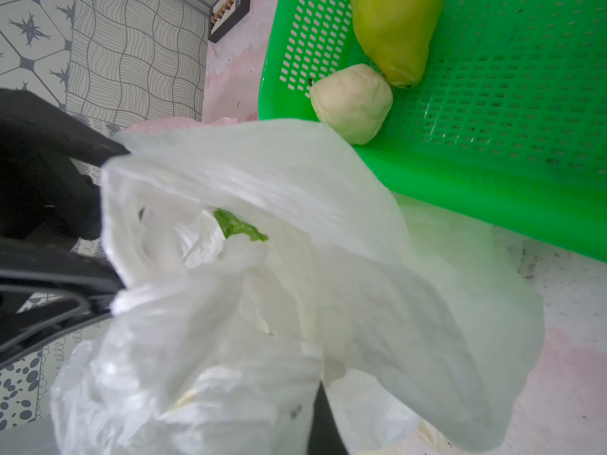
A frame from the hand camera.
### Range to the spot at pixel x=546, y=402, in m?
0.188 meters

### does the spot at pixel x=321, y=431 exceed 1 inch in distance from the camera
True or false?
true

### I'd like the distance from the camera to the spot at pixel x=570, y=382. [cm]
18.1 centimeters

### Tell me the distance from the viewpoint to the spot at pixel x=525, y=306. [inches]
7.7 inches

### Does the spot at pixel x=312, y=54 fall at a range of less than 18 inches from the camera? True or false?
true

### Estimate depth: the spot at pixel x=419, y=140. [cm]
25.3 centimeters

